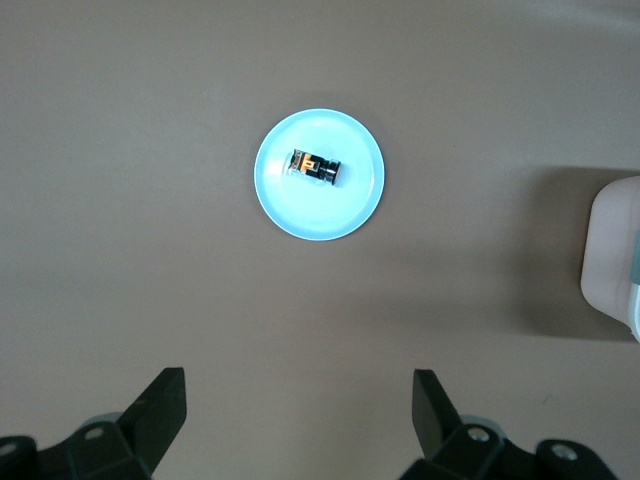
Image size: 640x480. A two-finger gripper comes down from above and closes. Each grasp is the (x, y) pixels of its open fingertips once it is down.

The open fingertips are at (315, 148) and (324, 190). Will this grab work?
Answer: Yes

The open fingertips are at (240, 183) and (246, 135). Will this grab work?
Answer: No

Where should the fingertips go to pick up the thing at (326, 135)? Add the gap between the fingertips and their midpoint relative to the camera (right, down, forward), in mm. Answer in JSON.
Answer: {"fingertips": [[302, 184], [303, 143]], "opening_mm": 58, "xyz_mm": [-29, -116, 560]}

